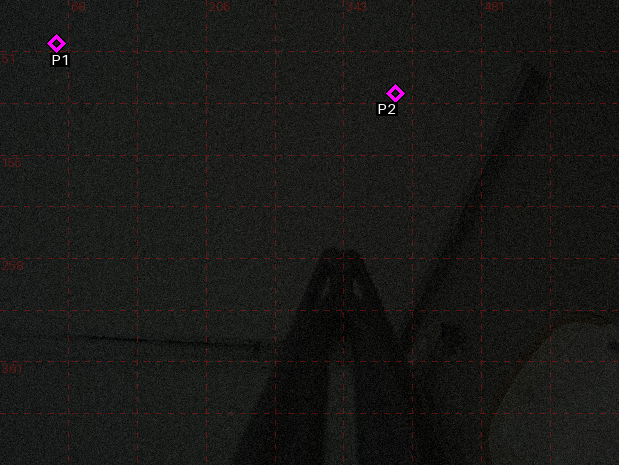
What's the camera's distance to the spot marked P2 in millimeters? I'd say 554 mm.
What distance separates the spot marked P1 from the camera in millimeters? It's 481 mm away.
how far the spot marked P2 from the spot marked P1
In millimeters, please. Best guess: 541 mm.
